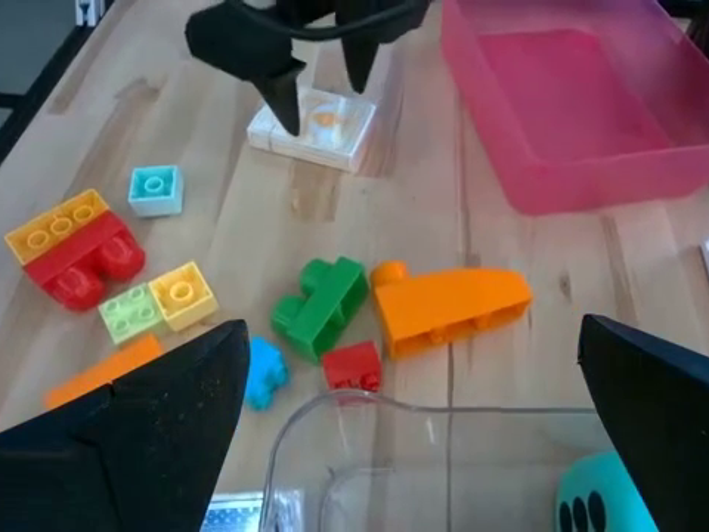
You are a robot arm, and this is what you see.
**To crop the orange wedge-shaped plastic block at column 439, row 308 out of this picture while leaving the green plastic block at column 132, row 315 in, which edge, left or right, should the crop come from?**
right

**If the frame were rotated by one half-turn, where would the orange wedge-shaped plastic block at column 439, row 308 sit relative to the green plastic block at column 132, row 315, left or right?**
left

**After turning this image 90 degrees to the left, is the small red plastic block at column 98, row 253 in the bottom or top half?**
bottom

